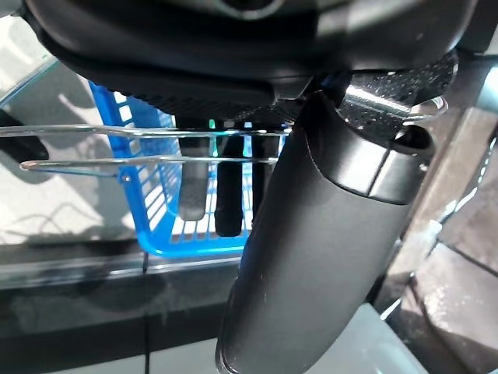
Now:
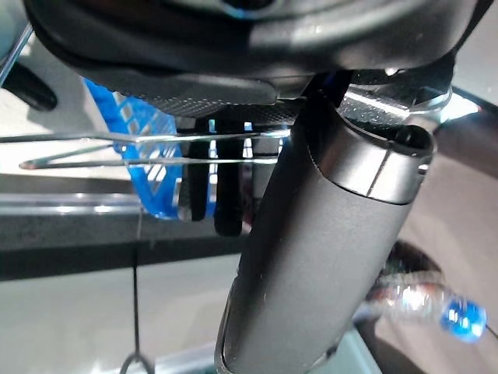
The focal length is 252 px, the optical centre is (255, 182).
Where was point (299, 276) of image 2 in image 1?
moved
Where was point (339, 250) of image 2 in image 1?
moved
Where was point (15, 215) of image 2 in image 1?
out of view
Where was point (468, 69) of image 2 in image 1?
out of view
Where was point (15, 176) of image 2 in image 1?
[5, 246]
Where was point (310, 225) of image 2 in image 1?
moved
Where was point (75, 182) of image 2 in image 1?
[71, 247]
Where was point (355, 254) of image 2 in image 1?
moved
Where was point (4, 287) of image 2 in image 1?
out of view
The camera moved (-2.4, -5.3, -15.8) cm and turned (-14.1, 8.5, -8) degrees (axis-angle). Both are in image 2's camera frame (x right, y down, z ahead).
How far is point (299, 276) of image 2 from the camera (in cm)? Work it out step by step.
Same point in image 1: it moved, so can't triangulate
Depth by eye ≈ 7.4 cm
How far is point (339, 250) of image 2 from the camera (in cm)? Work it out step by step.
Same point in image 1: it moved, so can't triangulate
Depth by eye ≈ 7.1 cm
